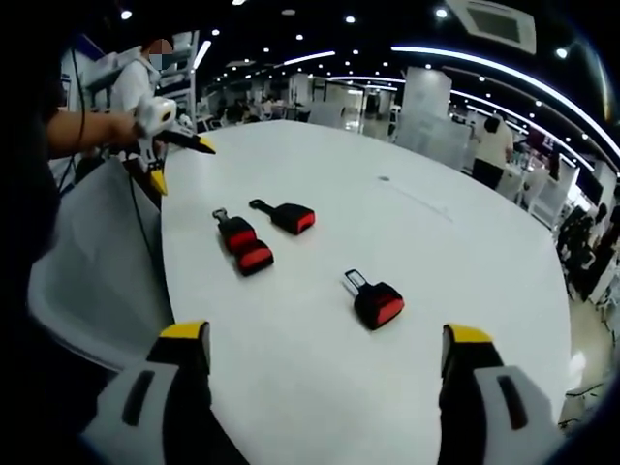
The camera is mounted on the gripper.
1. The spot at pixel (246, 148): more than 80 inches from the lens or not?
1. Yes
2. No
2.
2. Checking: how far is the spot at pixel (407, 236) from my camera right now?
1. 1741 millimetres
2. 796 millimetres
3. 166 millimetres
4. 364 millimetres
4.
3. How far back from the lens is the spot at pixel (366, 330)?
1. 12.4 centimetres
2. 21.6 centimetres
2.
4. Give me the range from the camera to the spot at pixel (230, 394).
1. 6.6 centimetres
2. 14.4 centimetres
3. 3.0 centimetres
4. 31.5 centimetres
2.
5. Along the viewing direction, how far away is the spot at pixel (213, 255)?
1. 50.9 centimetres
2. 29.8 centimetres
2.
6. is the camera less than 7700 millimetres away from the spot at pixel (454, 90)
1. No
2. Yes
2.
